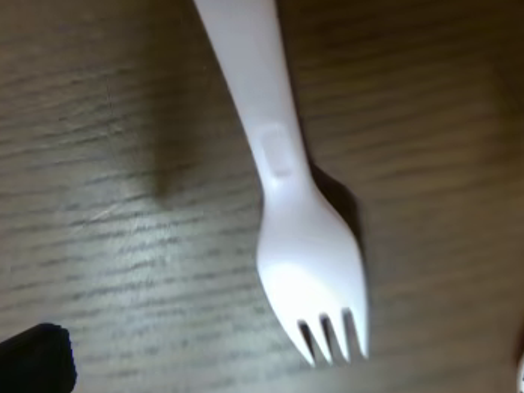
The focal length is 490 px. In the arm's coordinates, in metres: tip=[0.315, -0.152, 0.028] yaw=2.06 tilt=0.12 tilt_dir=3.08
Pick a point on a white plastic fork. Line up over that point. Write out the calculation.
White plastic fork: at (307, 252)
Spot straight below the gripper: (286, 278)
Offset right in the picture ≈ 0.005 m
Offset up in the picture ≈ 0.007 m
Picture right, in the arm's axes = (cos(yaw), sin(yaw)) = (cos(2.06), sin(2.06)) = (-0.470, 0.883)
Picture up, in the arm's axes = (-sin(yaw), cos(yaw)) = (-0.883, -0.470)
Move = offset right · picture right + offset up · picture up = 0.005 · (-0.470, 0.883) + 0.007 · (-0.883, -0.470) = (-0.009, 0.001) m
Target = tip + move = (0.315, -0.152) + (-0.009, 0.001) = (0.306, -0.151) m
Distance to move = √((-0.009)² + 0.001²) = 0.009 m
Lined up already (within 0.02 m)? 0.009 < 0.02, so yes
